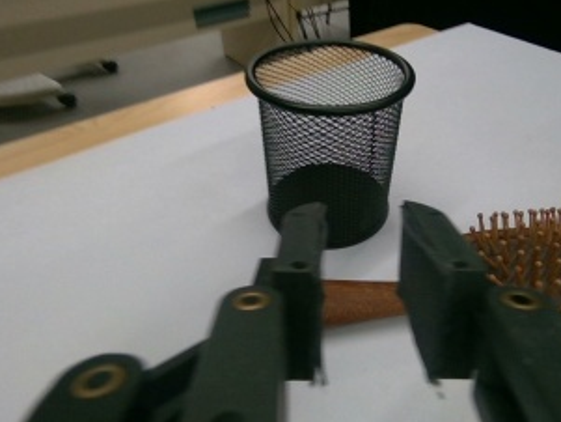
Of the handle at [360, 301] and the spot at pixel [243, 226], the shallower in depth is the handle at [360, 301].
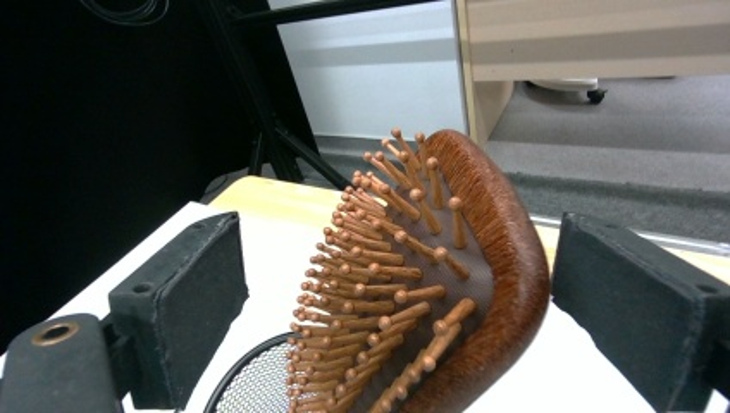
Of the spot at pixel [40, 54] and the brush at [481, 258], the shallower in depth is the brush at [481, 258].
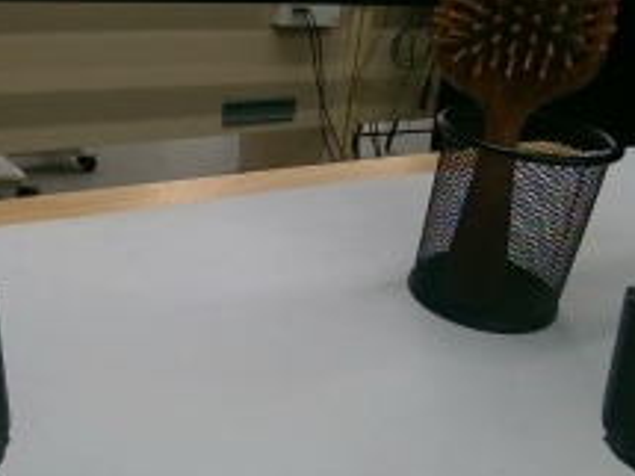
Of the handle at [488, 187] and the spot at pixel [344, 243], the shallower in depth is the handle at [488, 187].
